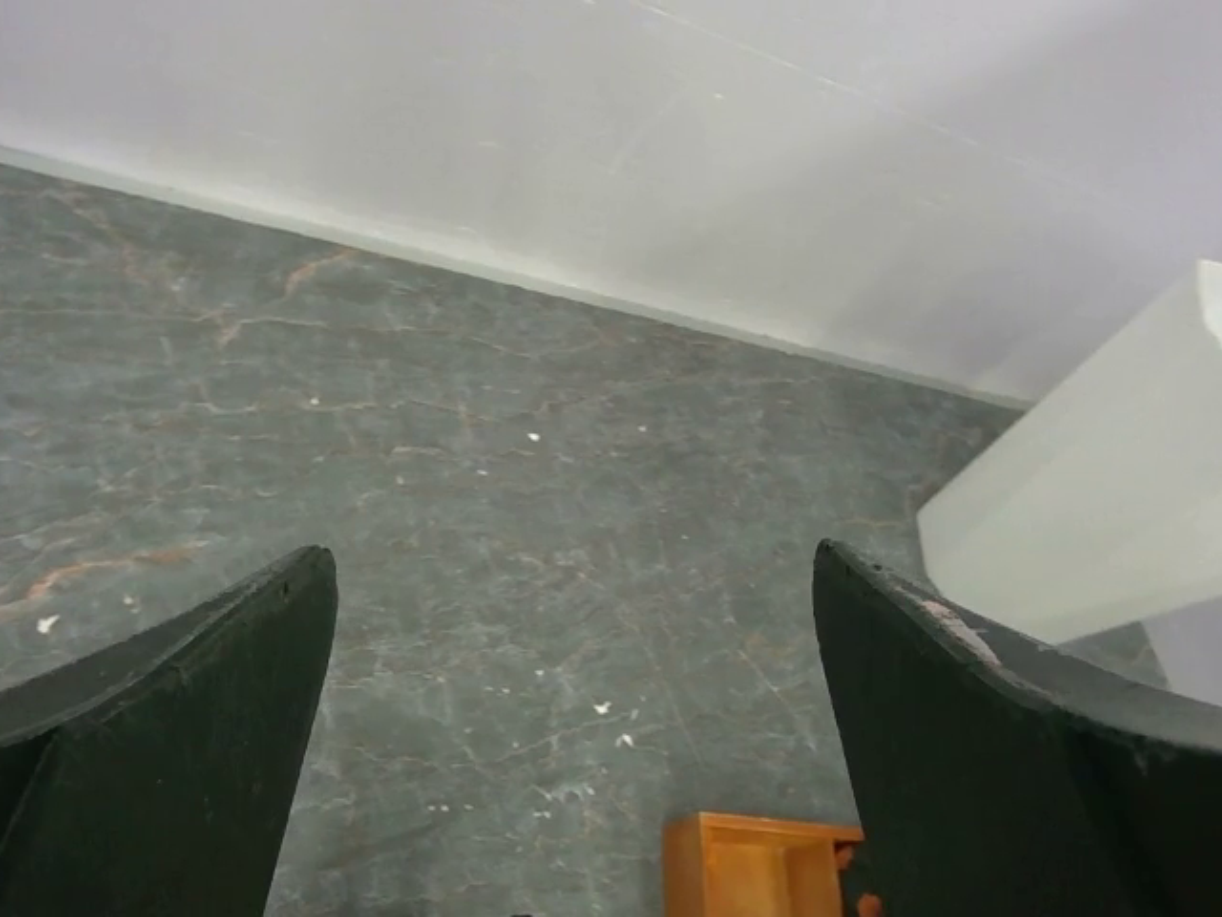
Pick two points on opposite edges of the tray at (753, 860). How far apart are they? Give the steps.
True size ≈ 10.6 cm
Edge pixels: (663, 864), (842, 864)
Apparent size = 842 - 663 = 179 px
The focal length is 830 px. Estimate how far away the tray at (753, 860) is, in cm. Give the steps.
Depth = focal length × true size / apparent size = 830 × 10.6 / 179 = 49.2 cm
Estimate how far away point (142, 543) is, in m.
0.463
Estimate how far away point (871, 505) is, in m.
0.731
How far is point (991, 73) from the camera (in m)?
0.597
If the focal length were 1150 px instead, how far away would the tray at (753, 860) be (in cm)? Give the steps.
Depth = focal length × true size / apparent size = 1150 × 10.6 / 179 = 68.1 cm
